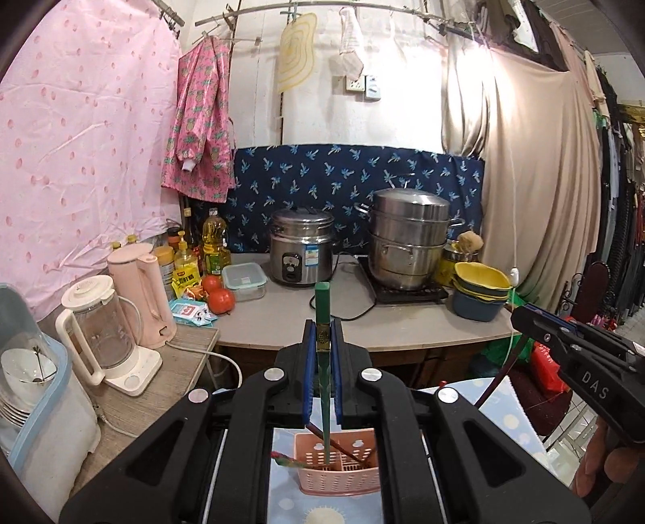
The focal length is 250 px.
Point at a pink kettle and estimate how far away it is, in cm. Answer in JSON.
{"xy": [139, 294], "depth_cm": 44.7}
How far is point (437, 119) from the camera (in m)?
1.02
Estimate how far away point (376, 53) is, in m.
0.89
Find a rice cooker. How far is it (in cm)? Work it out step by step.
Location: (302, 252)
Edges: (270, 247), (332, 247)
Size in pixels = 332 - 270 = 62 px
True size ≈ 22.4 cm
Distance = focal length × true size / size in pixels = 250 × 22.4 / 62 = 90.3 cm
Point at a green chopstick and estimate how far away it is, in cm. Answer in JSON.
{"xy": [323, 306], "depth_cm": 10.9}
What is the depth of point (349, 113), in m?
1.02
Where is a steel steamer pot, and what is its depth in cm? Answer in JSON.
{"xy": [409, 238], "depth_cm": 74.2}
